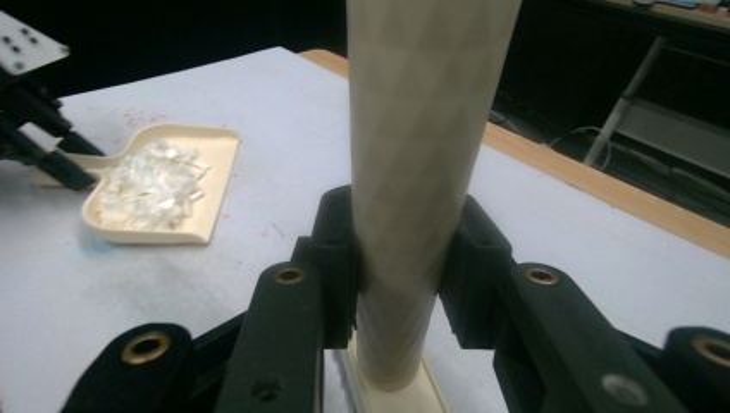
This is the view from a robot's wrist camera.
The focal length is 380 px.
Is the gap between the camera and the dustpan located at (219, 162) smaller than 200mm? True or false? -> False.
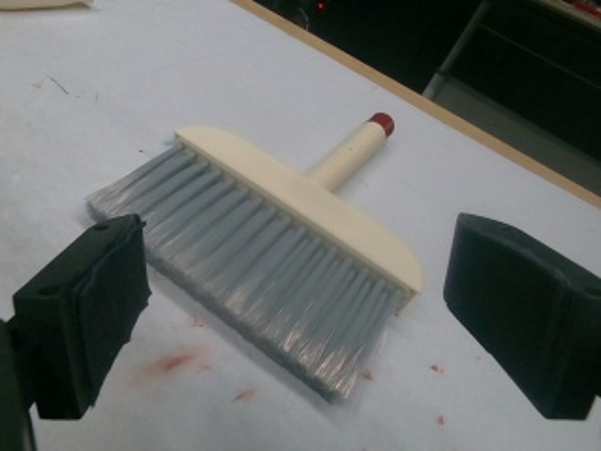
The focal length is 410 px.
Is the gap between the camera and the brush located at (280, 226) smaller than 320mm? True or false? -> True.
